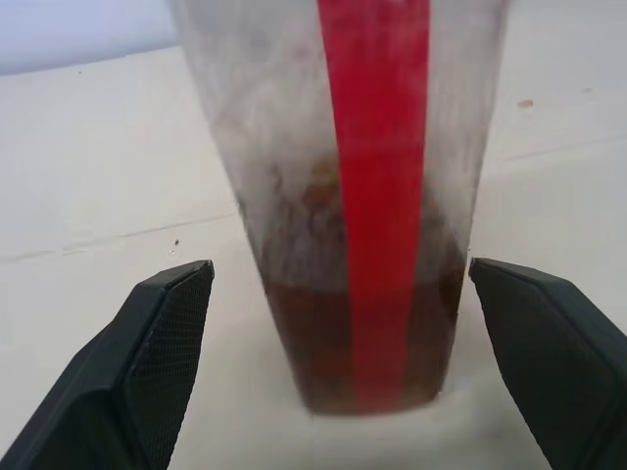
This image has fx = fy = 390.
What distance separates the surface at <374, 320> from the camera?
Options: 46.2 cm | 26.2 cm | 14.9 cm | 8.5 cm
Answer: 8.5 cm
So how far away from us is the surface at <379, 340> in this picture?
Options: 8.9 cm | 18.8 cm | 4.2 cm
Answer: 8.9 cm
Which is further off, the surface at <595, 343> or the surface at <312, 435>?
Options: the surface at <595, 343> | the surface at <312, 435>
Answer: the surface at <312, 435>
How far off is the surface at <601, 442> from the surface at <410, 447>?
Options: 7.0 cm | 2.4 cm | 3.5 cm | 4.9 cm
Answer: 4.9 cm
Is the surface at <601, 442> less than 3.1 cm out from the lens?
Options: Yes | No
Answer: No
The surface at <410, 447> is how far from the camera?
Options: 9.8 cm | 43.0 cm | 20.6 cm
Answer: 9.8 cm
